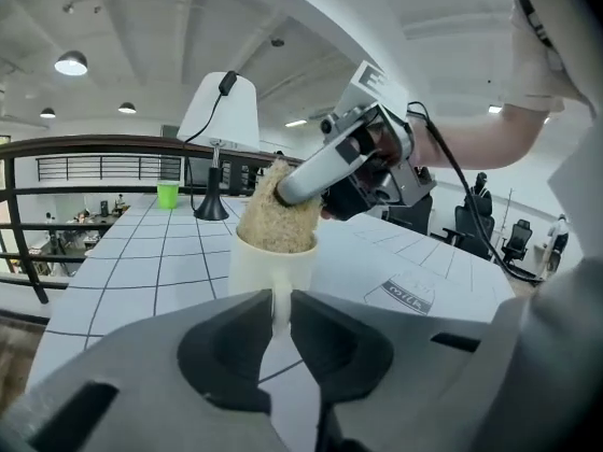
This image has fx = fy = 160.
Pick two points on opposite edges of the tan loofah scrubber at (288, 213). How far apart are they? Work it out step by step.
Actual size: about 6.0 cm
Opposite edges: (253, 196), (315, 227)
Size in pixels = sqrt((315 - 253)^2 + (227 - 196)^2) = 69 px
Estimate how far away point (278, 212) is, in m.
0.129
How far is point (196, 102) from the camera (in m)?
0.304
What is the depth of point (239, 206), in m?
0.599
